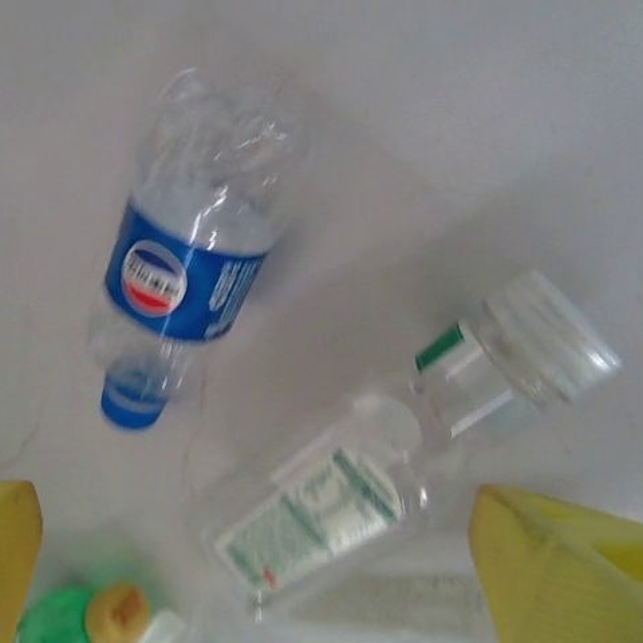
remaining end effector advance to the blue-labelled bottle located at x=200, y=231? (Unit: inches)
4.0 inches

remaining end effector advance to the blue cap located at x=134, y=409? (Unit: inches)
4.9 inches

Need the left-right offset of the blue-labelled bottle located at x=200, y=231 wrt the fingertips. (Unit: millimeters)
left by 19 millimeters

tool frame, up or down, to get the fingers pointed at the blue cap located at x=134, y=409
down

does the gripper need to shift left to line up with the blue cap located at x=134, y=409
yes

